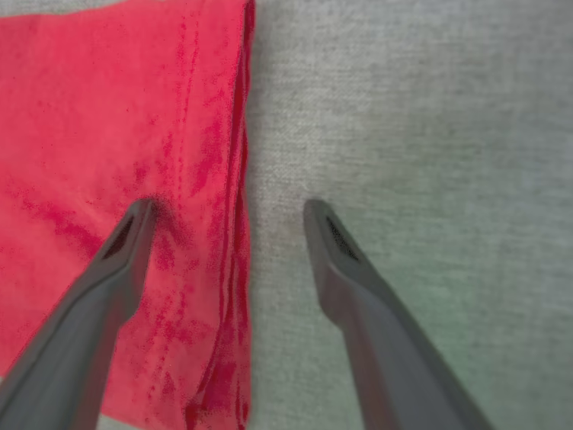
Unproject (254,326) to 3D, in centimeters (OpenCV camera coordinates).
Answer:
(-1.0, 3.4, 11.7)

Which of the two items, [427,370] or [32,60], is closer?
[427,370]

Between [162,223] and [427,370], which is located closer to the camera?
[427,370]

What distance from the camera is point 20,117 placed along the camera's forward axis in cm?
11.2

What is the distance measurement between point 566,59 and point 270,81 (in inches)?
2.82

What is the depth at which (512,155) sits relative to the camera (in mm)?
100

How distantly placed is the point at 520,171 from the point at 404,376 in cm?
6.3

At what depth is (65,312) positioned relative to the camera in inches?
2.59

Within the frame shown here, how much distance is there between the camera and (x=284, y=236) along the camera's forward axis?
11.0cm

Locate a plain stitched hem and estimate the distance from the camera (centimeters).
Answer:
(224, 146), 10.0 centimeters

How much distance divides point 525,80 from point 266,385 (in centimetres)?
11.0

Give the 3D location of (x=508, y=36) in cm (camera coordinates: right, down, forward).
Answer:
(5.4, -4.4, 9.6)

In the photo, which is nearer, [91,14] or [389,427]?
[389,427]

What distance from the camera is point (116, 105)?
0.345 ft

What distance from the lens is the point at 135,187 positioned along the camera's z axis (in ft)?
0.36

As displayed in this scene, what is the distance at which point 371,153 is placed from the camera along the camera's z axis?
0.10m

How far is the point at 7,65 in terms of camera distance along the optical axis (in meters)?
0.11

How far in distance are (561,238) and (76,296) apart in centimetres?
11.4
